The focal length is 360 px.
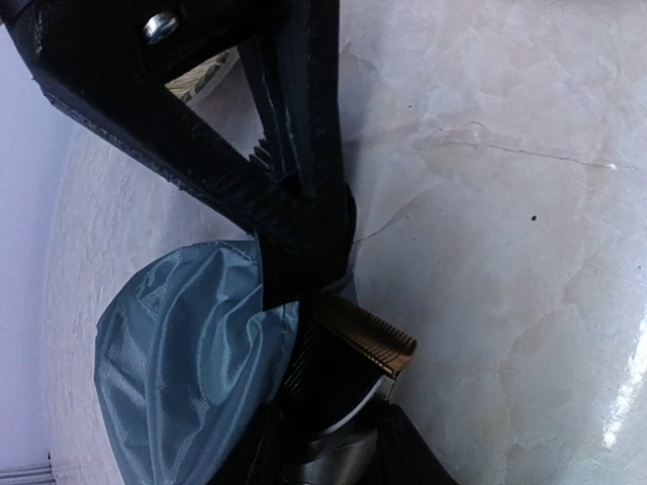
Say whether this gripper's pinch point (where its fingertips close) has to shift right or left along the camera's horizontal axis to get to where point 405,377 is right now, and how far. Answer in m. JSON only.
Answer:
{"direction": "right", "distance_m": 0.028}

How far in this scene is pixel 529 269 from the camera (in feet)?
0.33

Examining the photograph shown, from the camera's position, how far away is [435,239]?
0.12 metres

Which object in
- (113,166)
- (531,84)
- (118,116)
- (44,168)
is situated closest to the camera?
(118,116)

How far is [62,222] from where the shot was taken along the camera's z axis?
0.42 meters

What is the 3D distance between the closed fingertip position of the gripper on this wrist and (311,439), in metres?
0.01

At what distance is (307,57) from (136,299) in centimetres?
10.7

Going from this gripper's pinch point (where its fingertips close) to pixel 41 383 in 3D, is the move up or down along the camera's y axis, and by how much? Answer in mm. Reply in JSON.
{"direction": "down", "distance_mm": 210}

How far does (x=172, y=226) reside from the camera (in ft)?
0.72

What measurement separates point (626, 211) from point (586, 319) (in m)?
0.04

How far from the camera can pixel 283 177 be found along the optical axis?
0.09 m

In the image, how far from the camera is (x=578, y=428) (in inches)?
3.26

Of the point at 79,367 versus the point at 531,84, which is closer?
the point at 531,84

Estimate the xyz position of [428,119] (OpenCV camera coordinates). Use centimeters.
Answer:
(4.0, -4.7, 12.7)

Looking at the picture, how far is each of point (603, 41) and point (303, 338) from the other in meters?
0.15

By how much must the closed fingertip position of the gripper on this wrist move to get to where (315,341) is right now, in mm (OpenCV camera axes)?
(-4, -23, 6)

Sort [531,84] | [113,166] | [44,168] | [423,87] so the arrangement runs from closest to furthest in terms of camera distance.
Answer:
1. [531,84]
2. [423,87]
3. [113,166]
4. [44,168]

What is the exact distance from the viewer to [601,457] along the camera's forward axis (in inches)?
2.98

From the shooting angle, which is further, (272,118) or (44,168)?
(44,168)

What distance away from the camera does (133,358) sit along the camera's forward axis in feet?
0.38

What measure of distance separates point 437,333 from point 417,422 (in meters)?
0.03

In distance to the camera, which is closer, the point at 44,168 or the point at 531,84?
the point at 531,84

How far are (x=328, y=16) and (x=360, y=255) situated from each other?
9.1cm

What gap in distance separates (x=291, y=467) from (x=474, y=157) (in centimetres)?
11.5

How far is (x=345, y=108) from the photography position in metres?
0.15

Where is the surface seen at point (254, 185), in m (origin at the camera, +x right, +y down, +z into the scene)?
(-0.014, -0.012, 0.071)

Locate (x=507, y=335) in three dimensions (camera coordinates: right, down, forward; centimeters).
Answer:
(5.9, 3.0, 10.2)
